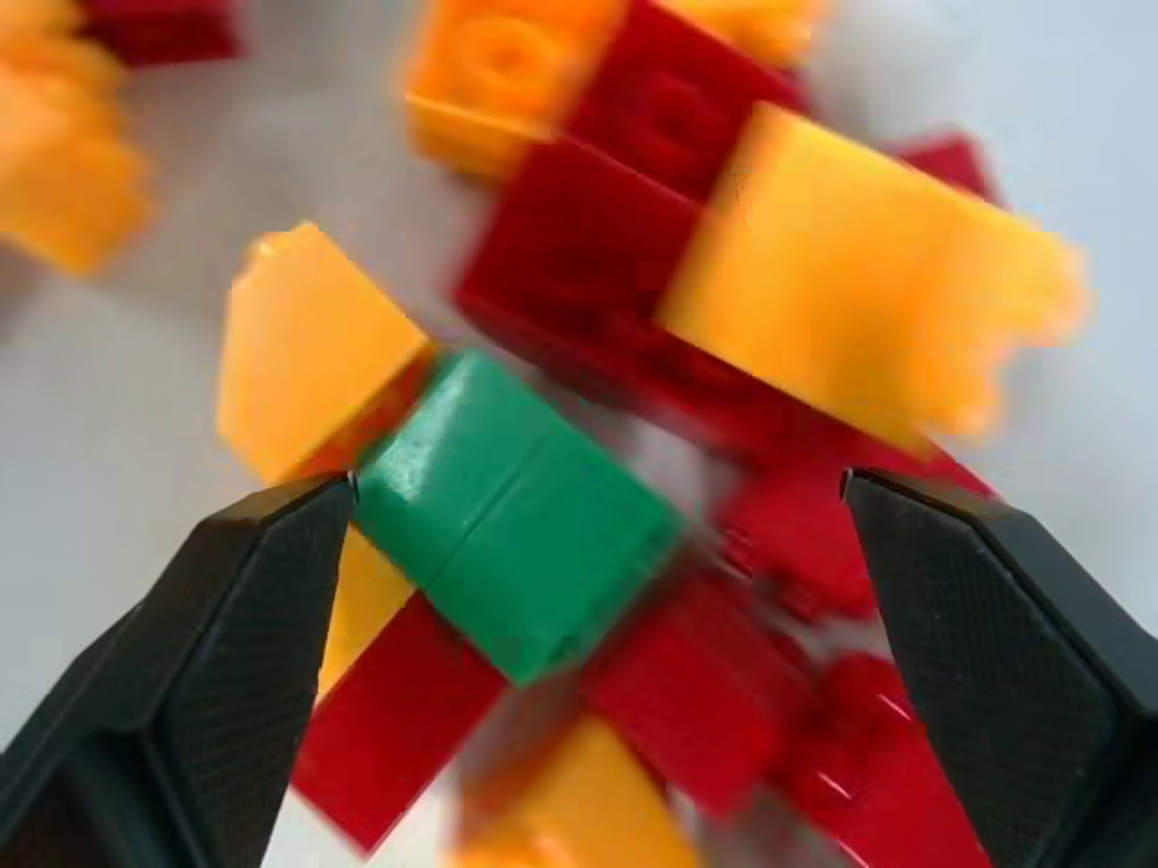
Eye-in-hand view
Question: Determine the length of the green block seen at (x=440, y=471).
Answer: It comes to about 3.1 cm.

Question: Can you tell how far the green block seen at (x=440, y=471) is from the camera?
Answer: Close to 10.0 cm.

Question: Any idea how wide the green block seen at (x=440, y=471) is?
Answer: 1.7 cm, roughly.

